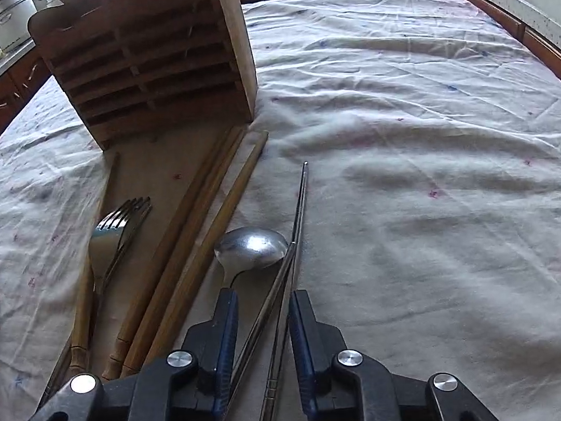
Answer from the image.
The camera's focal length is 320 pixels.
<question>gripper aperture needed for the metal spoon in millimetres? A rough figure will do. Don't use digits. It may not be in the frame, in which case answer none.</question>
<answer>Thirty-two millimetres.</answer>
